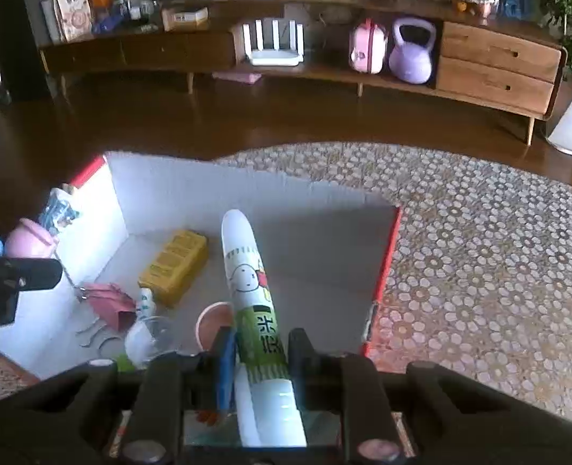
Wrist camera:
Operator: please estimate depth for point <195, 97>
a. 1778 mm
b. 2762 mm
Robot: a
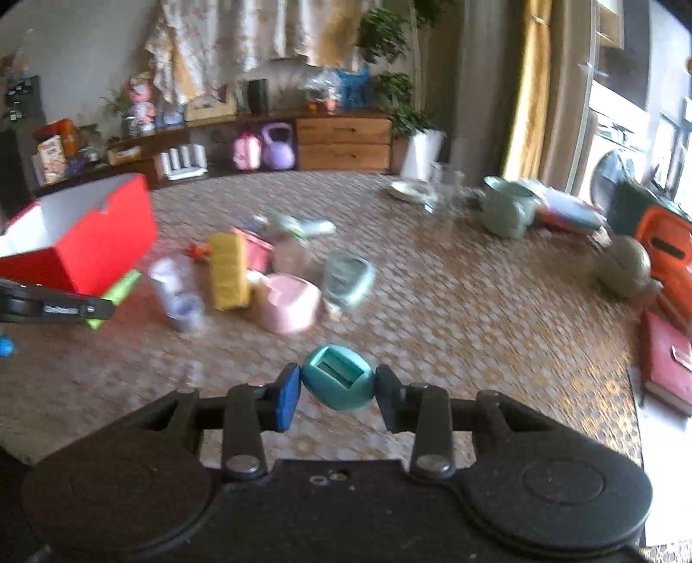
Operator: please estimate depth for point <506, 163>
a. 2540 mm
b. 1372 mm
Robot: b
